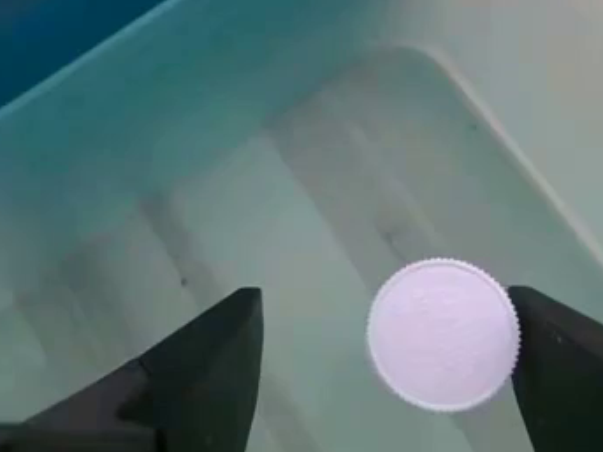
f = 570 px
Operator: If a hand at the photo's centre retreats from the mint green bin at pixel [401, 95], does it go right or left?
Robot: left
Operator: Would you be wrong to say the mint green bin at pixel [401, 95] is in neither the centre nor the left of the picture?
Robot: no
